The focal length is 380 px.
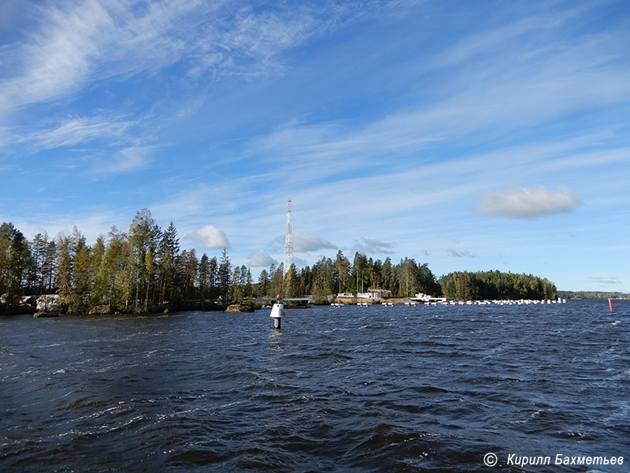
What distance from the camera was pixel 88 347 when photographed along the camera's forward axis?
31.1 metres

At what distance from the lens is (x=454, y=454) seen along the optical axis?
431 inches

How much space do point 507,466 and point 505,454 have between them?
0.82 meters

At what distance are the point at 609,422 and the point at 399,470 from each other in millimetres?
9147

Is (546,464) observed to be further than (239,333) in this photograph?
No

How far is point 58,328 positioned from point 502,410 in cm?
5002

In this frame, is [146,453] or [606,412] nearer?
[146,453]

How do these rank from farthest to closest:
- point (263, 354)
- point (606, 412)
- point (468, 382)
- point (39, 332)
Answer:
1. point (39, 332)
2. point (263, 354)
3. point (468, 382)
4. point (606, 412)

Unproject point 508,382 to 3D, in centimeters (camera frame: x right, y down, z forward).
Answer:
(979, 740, 1939)

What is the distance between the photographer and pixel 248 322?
2459 inches

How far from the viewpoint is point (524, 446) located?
11.6 metres

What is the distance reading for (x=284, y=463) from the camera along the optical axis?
10234mm

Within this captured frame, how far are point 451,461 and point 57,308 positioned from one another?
8441 centimetres

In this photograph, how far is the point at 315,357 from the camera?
27.3 meters

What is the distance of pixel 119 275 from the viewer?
238ft

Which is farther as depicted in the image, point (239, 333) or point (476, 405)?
point (239, 333)

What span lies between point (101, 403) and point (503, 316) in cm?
7734

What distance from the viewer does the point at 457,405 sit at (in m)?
15.5

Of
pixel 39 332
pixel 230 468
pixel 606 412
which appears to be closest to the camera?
pixel 230 468

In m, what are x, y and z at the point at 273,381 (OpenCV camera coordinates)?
(-2.14, 7.52, 19.81)

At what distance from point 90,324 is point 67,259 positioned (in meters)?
33.3

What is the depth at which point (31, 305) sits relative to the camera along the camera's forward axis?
254 feet

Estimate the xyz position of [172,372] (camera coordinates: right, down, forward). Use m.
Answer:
(-8.02, 7.67, 21.61)
